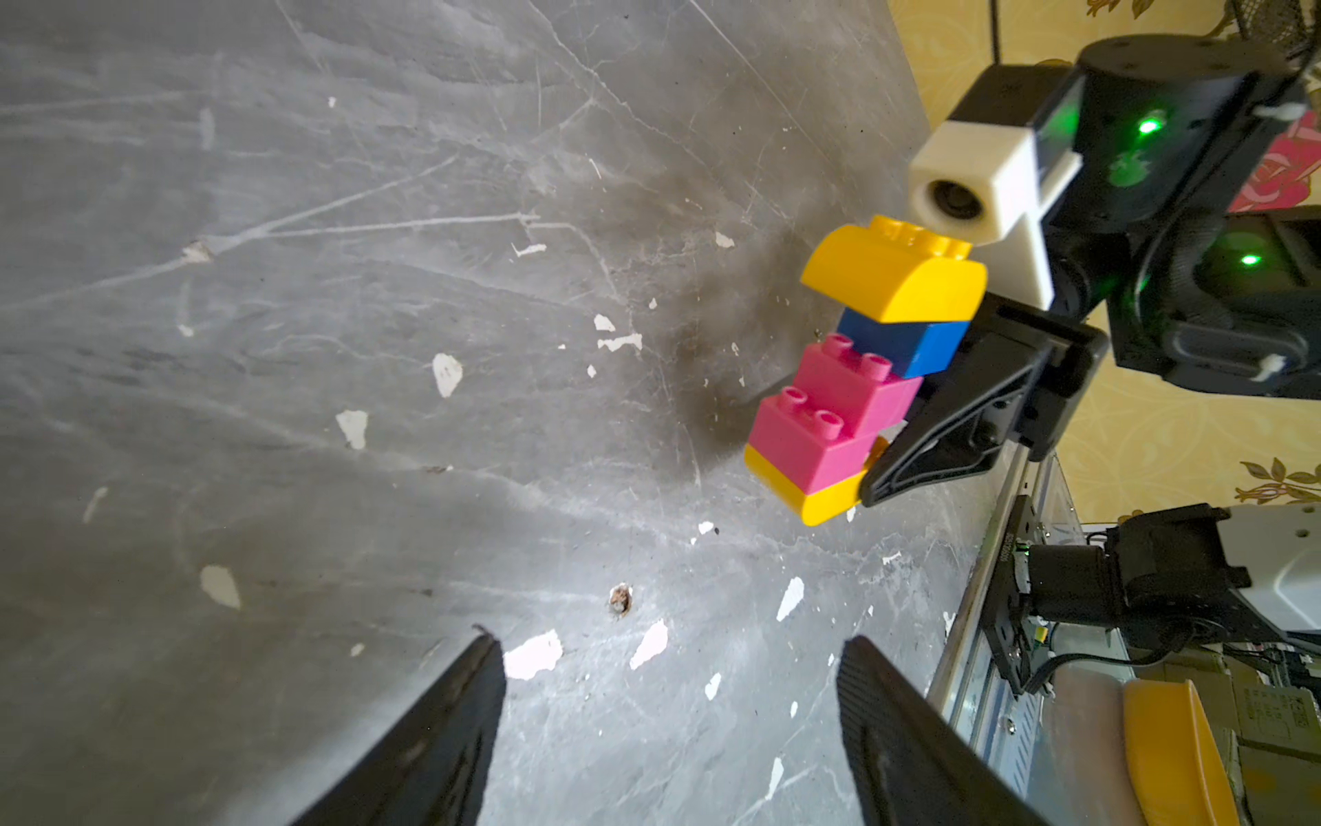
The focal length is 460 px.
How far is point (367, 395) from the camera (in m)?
0.132
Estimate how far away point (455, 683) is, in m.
0.078
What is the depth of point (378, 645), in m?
0.123
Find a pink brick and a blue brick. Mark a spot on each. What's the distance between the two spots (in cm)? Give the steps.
Pink brick: pixel (846, 380), depth ≈ 16.2 cm
Blue brick: pixel (919, 348), depth ≈ 15.6 cm
Difference in the image plane ≈ 2.4 cm
Depth difference = 16.2 - 15.6 = 0.6 cm
Total distance = √(difference in the image plane² + depth difference²) = √(2.4² + 0.6²) = 2.5 cm
